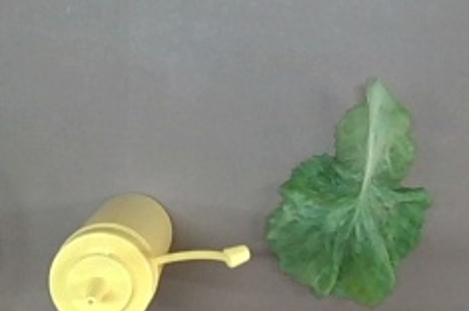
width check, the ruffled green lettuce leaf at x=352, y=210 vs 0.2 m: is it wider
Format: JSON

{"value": false}

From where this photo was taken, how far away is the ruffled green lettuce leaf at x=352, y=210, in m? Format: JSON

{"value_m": 0.594}

